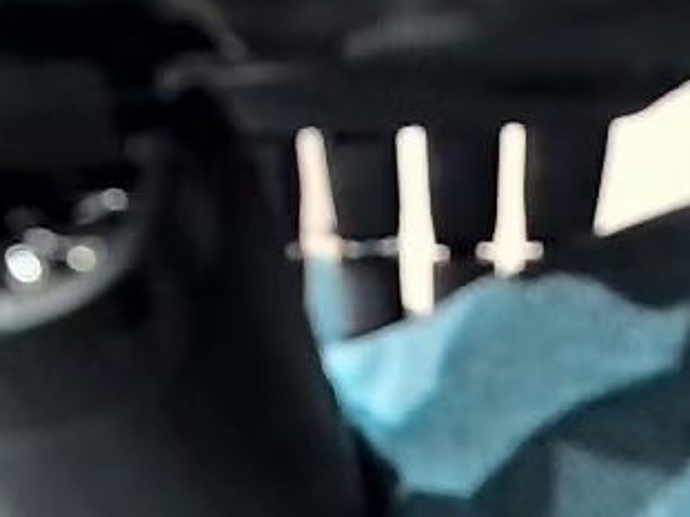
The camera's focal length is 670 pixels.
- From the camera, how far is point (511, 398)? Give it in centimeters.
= 9.9
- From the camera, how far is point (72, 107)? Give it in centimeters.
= 6.5
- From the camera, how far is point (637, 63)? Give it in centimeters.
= 5.8
